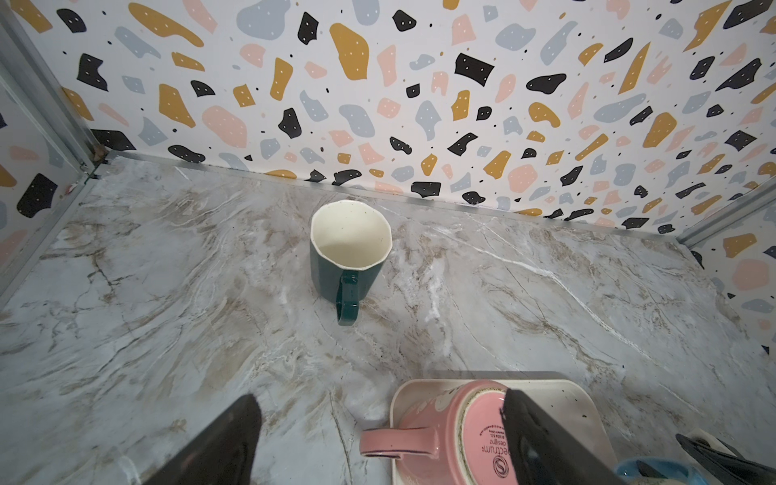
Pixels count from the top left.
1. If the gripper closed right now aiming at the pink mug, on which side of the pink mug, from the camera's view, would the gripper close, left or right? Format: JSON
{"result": "left"}
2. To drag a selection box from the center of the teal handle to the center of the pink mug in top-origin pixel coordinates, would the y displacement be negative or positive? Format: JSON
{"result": "positive"}
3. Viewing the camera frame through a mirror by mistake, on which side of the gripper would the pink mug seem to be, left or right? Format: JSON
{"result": "left"}
